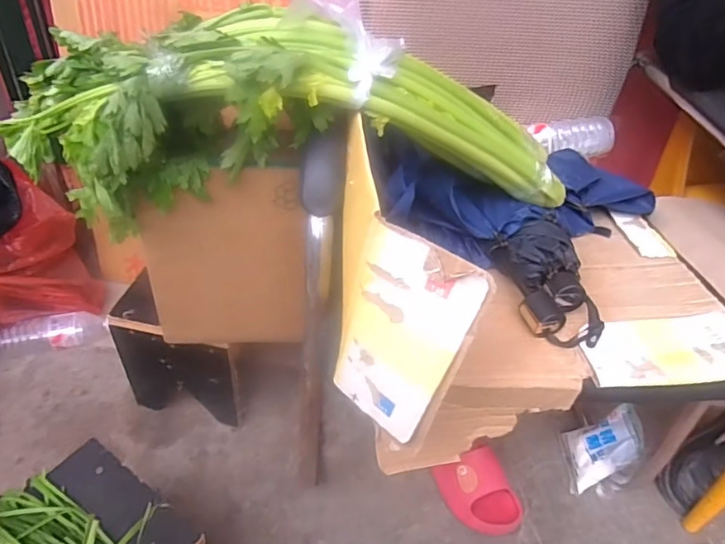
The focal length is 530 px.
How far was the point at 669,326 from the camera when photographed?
635 mm

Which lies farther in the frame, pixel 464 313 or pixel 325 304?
pixel 325 304

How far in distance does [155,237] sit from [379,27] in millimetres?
451

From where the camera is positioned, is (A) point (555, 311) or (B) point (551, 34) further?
(B) point (551, 34)

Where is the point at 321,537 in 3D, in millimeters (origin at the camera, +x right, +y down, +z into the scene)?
(-65, 418, 848)

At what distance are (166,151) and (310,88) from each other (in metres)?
0.208

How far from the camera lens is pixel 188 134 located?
573 millimetres

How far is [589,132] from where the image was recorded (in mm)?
850

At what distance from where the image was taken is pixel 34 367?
0.975 meters

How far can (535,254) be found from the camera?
0.639 m

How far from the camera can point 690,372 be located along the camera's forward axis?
0.570 m

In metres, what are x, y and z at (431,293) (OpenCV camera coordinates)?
(0.053, 0.016, 0.403)

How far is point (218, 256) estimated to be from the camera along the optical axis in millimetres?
679

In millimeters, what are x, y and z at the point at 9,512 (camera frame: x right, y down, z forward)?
(-371, 252, 554)

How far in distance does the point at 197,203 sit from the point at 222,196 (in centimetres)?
3.2

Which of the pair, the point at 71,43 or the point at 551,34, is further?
the point at 551,34

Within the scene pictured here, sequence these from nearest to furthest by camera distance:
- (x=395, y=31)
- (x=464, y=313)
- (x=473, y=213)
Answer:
(x=464, y=313)
(x=473, y=213)
(x=395, y=31)

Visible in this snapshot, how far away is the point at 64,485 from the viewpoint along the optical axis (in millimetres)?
605

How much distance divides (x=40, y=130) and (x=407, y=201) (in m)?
0.397

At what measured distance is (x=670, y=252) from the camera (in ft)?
2.394

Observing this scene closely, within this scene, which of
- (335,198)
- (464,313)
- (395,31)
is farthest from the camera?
(395,31)

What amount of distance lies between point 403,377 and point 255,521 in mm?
550

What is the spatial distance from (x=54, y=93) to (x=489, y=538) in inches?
33.26
